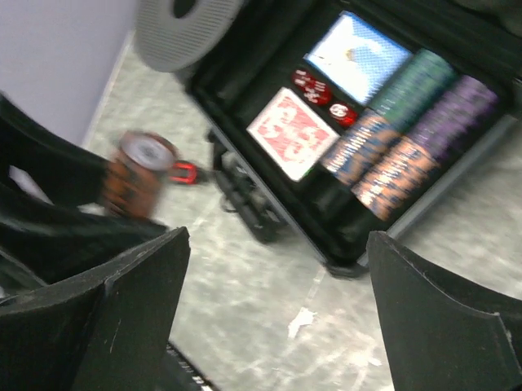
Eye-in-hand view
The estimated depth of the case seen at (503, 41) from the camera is 26 centimeters.
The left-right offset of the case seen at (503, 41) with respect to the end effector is 17 centimeters to the right.
